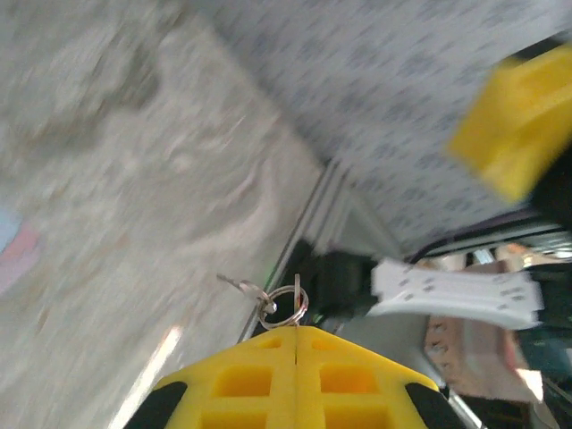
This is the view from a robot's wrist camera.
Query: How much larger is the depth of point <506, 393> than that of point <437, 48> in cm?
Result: 19.4
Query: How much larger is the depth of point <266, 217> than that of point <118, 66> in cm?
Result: 11.1
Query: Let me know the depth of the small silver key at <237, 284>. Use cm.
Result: 47.1
